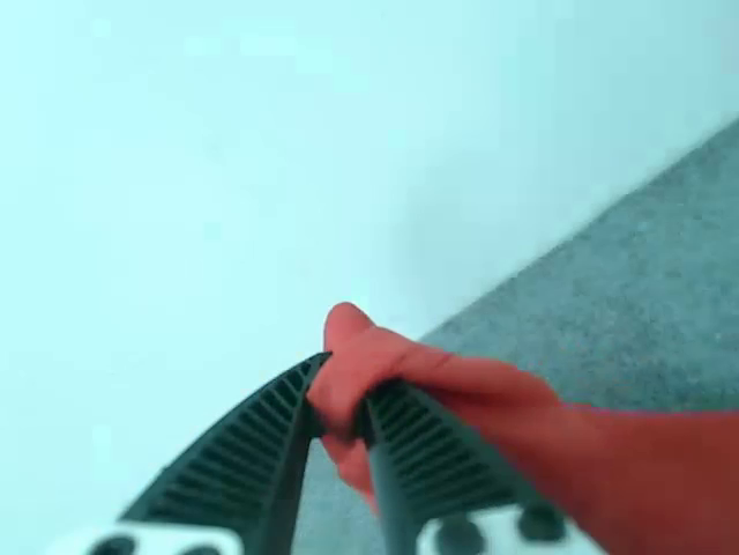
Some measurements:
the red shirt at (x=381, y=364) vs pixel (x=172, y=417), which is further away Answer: Pixel (x=172, y=417) is further away.
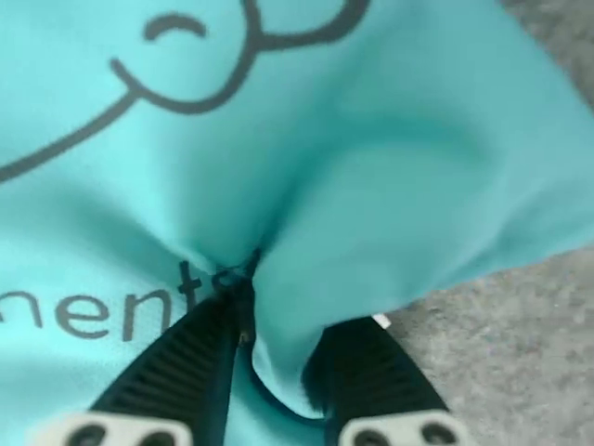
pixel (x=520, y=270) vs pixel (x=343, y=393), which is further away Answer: Pixel (x=520, y=270) is further away.
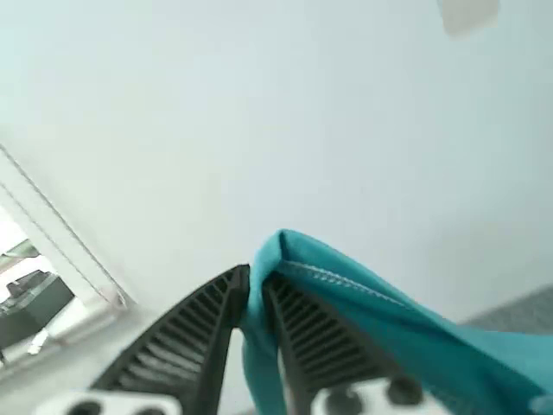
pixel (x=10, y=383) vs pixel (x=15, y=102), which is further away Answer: Pixel (x=10, y=383) is further away.
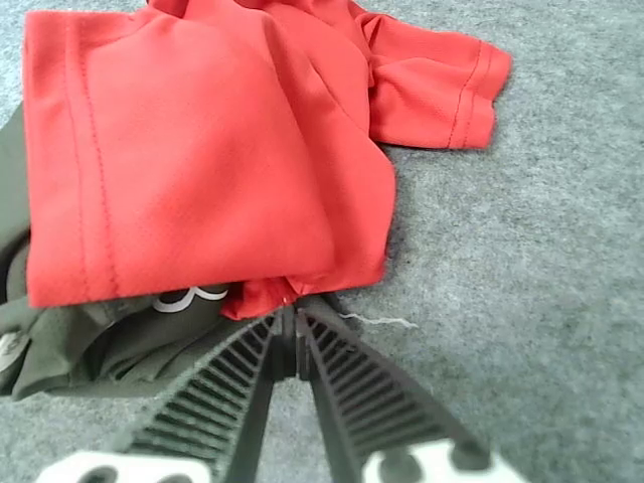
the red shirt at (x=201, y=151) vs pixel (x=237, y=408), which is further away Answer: The red shirt at (x=201, y=151) is further away.
